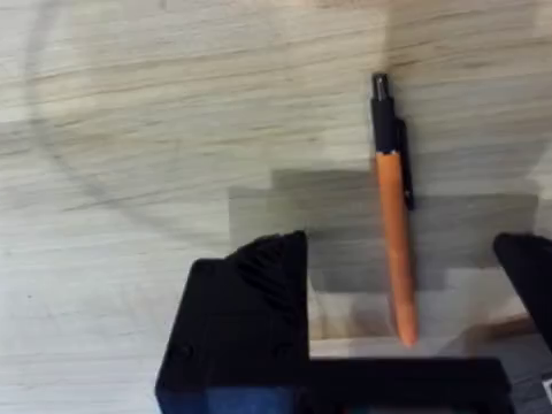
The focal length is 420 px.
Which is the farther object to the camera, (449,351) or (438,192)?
(449,351)

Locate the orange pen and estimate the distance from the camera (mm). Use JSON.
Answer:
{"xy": [393, 219], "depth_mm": 193}

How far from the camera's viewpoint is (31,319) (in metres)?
0.25

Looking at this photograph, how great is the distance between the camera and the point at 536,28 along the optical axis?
16.1 cm

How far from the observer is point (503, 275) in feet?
0.68

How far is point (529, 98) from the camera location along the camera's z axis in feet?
0.56

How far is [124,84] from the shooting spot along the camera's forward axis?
19.0cm

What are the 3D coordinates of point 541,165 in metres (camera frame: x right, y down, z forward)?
(0.121, -0.019, 0.183)

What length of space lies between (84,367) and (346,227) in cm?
18.3

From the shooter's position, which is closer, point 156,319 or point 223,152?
point 223,152

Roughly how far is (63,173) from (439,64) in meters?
0.18

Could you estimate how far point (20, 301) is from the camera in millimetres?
247

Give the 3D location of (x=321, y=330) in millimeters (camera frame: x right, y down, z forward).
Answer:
(26, 70, 234)

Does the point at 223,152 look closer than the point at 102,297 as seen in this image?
Yes

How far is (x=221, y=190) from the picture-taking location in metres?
0.21

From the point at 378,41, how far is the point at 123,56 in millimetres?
108

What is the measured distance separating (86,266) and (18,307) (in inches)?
2.11

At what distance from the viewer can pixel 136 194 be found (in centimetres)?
21.2
